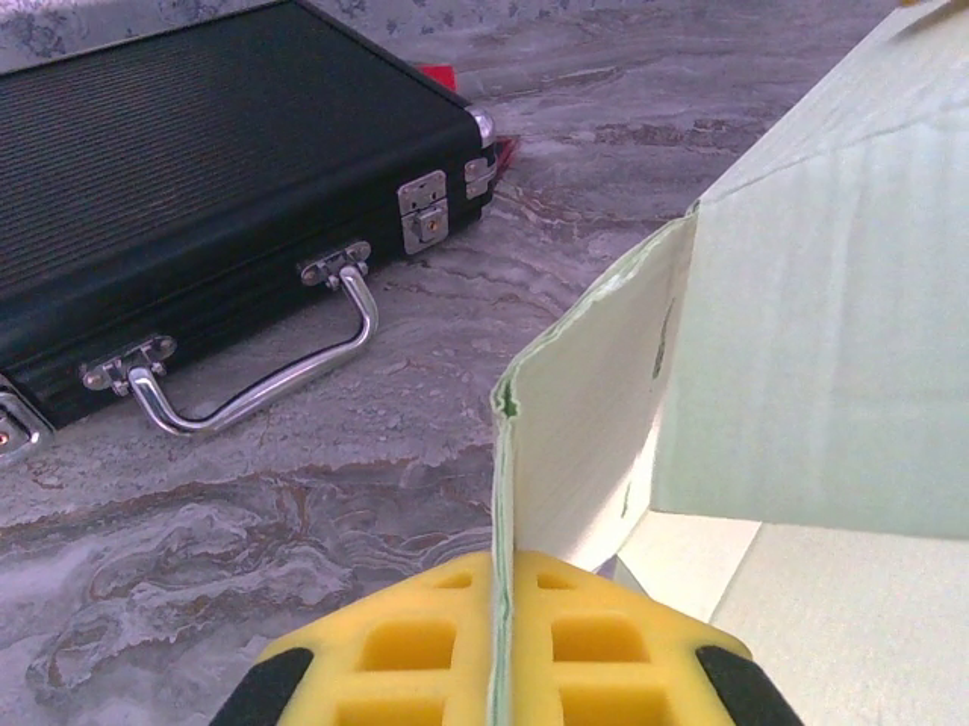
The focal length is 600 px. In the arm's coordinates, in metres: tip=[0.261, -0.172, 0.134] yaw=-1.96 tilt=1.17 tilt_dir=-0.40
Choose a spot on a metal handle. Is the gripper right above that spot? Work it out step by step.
Metal handle: pixel (264, 390)
Where the gripper would land: below the image
Gap right in the image ≈ -0.097 m
Gap up in the image ≈ 0.122 m
Image right, in the arm's axes = (cos(yaw), sin(yaw)) = (cos(-1.96), sin(-1.96)) = (-0.379, -0.925)
Image up, in the arm's axes = (-sin(yaw), cos(yaw)) = (0.925, -0.379)
Move = gap right × image right + gap up × image up = -0.097 × (-0.379, -0.925) + 0.122 × (0.925, -0.379) = (0.150, 0.043) m
Target = tip + move = (0.261, -0.172) + (0.150, 0.043) = (0.411, -0.129) m
Distance to move = √(0.150² + 0.043²) = 0.156 m
Lined up (within 0.02 m)? 0.156 ≥ 0.02, so no
